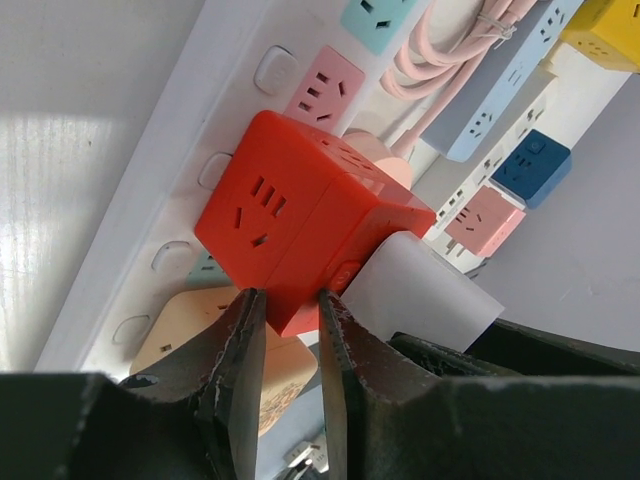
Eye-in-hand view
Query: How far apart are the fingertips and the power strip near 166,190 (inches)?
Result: 2.2
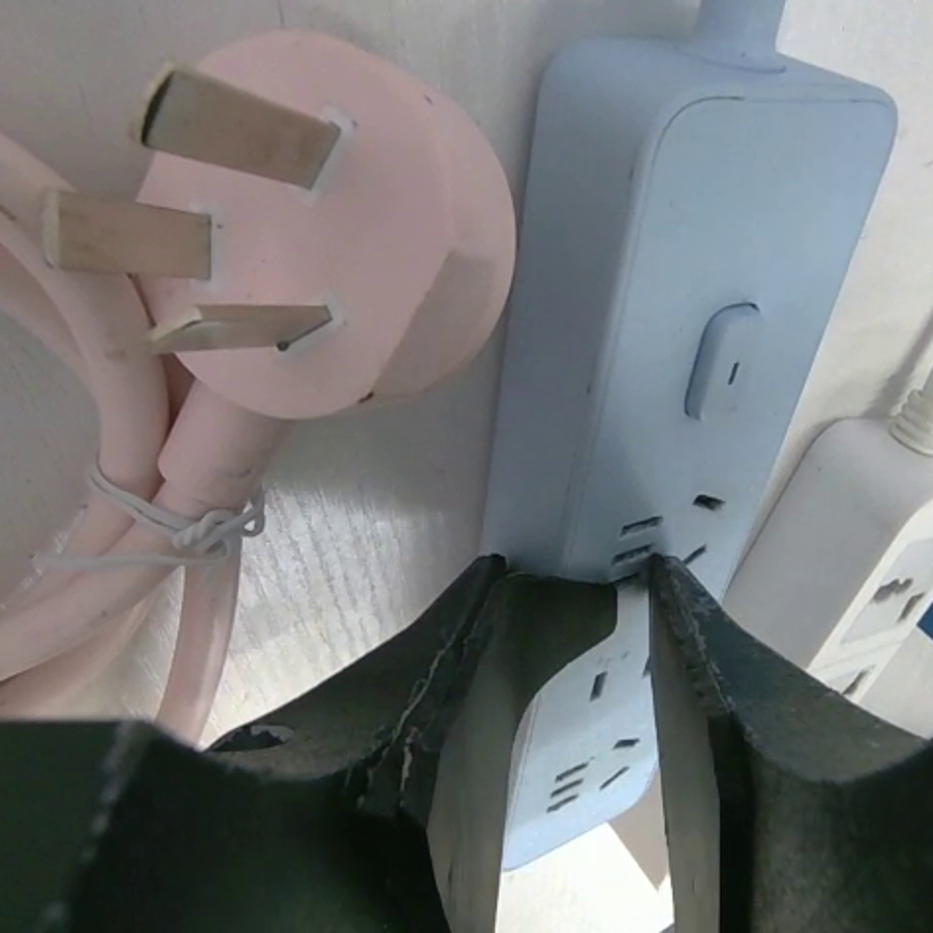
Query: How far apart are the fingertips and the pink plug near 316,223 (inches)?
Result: 3.4
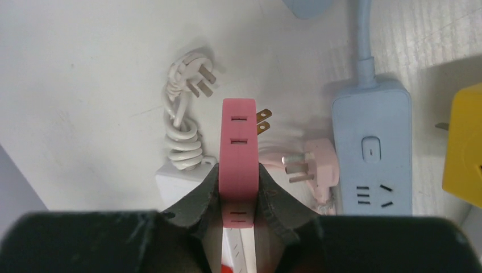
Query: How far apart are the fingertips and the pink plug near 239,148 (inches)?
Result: 1.6
